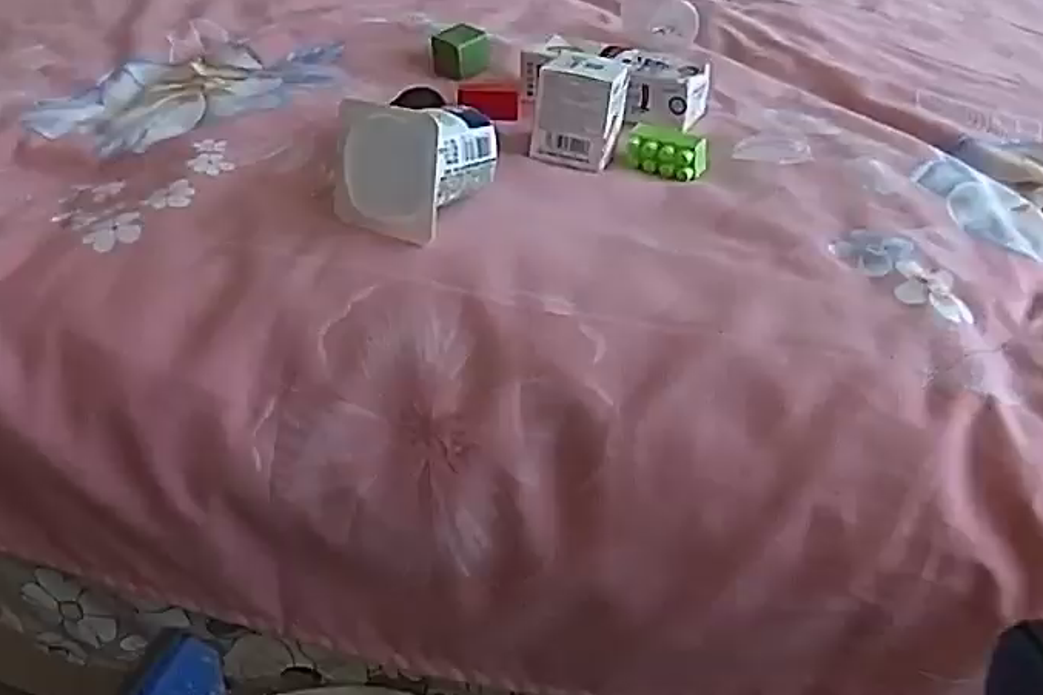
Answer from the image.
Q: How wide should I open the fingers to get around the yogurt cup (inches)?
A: Roughly 3.1 inches.
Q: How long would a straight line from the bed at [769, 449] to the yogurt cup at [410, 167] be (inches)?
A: approx 8.3 inches
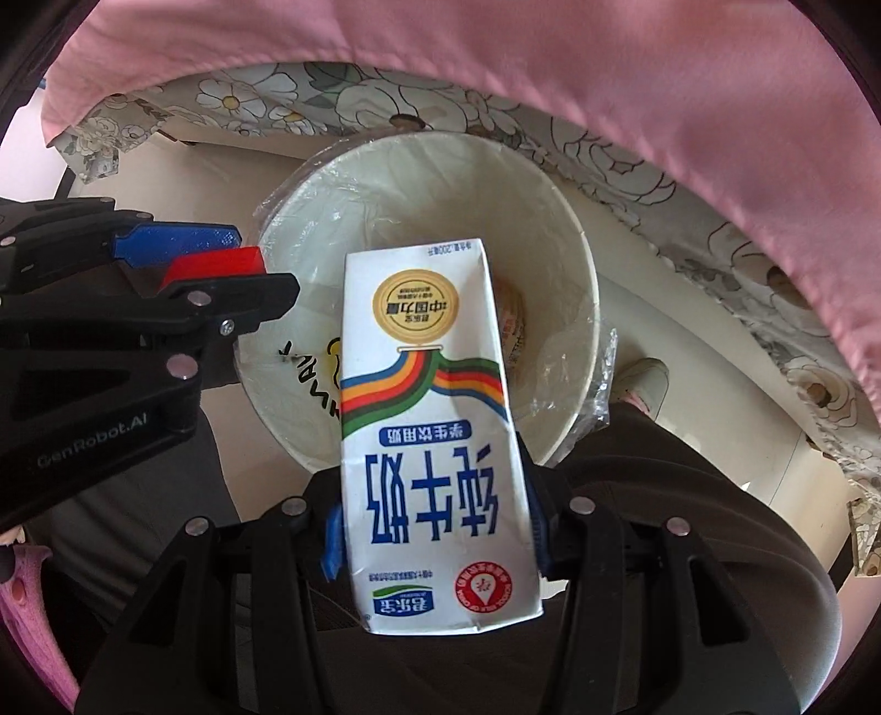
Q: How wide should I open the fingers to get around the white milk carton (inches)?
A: Roughly 1.9 inches.
